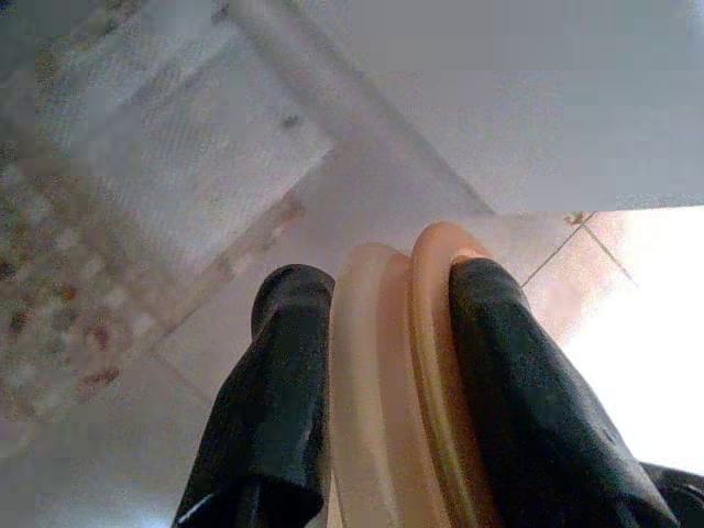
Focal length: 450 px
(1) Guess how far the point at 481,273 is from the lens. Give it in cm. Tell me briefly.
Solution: Estimated at 8.2 cm.
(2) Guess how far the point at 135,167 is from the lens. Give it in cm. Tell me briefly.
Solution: Estimated at 60.9 cm.
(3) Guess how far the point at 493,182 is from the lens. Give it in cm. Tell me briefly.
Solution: Estimated at 57.3 cm.
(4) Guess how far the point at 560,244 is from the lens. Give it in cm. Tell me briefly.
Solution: Estimated at 68.9 cm.
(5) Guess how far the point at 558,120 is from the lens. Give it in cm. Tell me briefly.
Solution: Estimated at 35.7 cm.
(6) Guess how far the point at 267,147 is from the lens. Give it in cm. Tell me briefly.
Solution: Estimated at 61.8 cm.
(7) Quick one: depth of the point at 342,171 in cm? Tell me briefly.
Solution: It's about 63.2 cm away.
